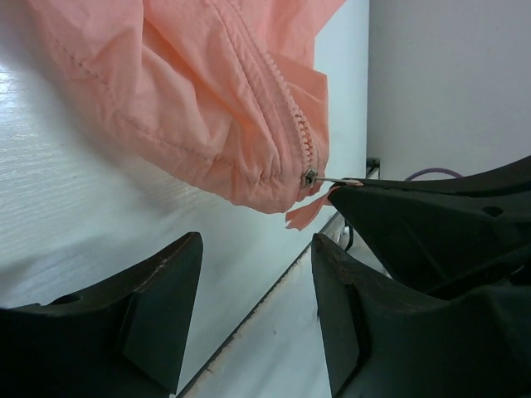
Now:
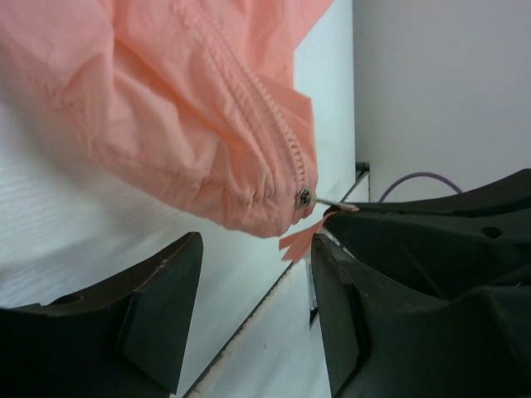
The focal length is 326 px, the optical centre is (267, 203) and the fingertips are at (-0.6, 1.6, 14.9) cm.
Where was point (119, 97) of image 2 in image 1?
[144, 70]
